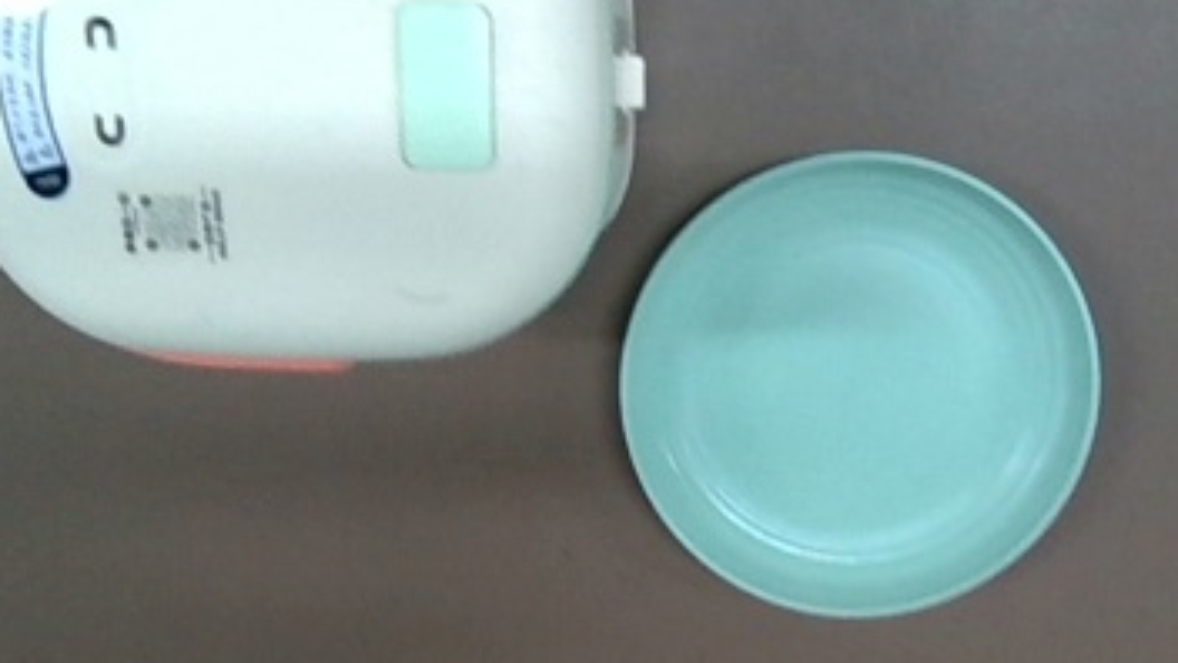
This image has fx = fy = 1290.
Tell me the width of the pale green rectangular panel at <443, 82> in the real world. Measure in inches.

1.0 inches.

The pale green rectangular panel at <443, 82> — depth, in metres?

0.346 metres.

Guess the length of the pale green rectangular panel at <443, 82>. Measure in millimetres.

44 millimetres.

